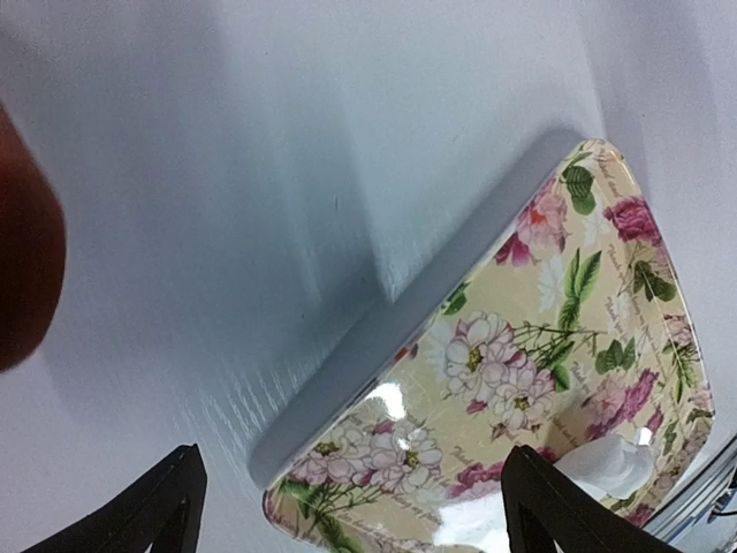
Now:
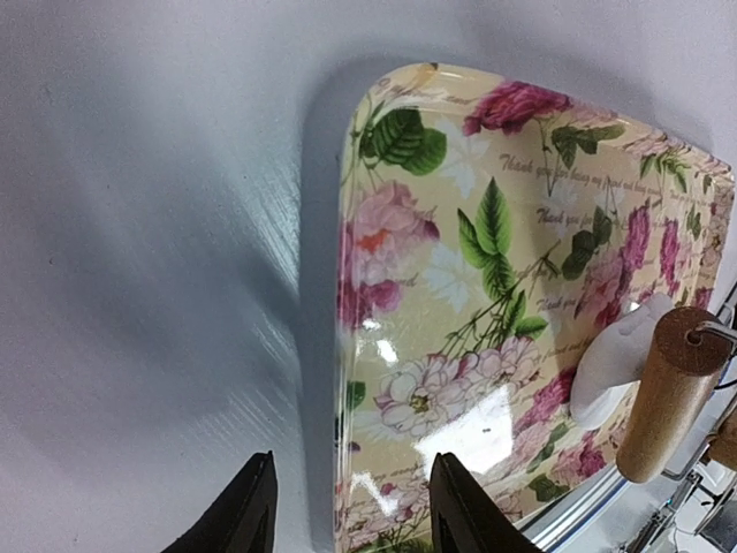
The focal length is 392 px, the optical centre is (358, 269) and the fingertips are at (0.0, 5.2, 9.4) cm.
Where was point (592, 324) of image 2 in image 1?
[584, 428]
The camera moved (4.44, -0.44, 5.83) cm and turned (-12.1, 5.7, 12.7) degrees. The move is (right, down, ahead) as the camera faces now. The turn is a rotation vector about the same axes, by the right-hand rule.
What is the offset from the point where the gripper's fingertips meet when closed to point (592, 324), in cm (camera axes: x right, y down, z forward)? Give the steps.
Same point in image 1: (584, 428)
Lens distortion: too large to triangulate
Depth ≈ 16.1 cm
Right of the camera ≈ 11.0 cm
Down from the camera ≈ 2.6 cm
From the fingertips = (right, down, depth) - fingertips = (11.0, 2.6, 16.1) - (0.0, 5.2, 9.4) = (11.0, -2.6, 6.7) cm
If I closed now, would that point be between the fingertips? no
